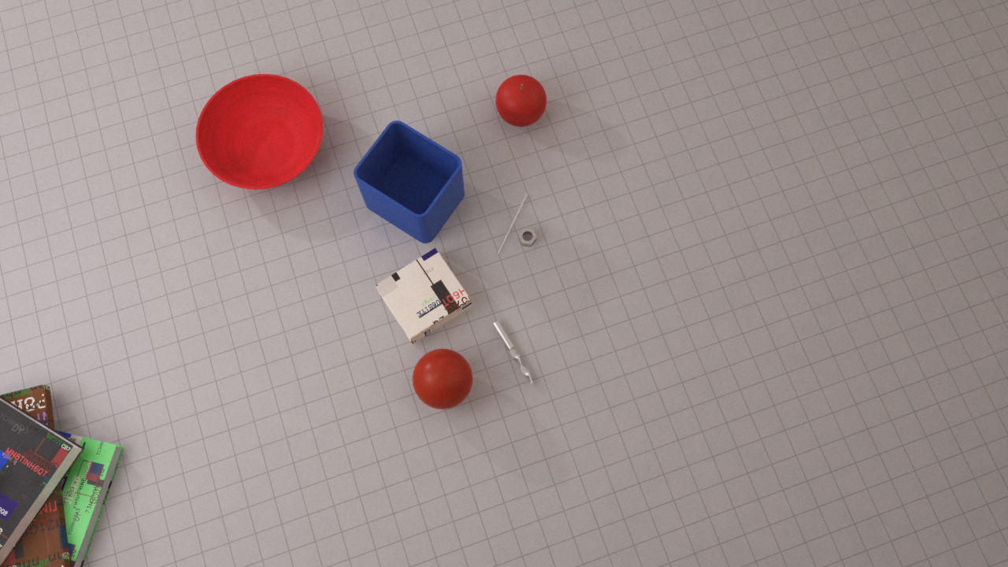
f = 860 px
**Question:** Where along the depth axis is the surface at column 809, row 251, counting from the camera? Report lengths in millimeters.
**Answer:** 1034 millimetres.

**Question:** the depth at the nut @ column 530, row 233? Report lengths in millimeters.
**Answer:** 1032 millimetres.

**Question:** Verify: the surface at column 203, row 10 has smaller depth from the camera than the ball @ column 442, row 379. Answer yes or no.
**Answer:** No.

**Question:** Estimate how far from the lens the bin @ column 410, row 181 is. Report lengths in millimeters.
**Answer:** 1052 millimetres.

**Question:** Please report the distance between the lens and the surface at column 179, row 499. Report lengths in millimeters.
**Answer:** 948 millimetres.

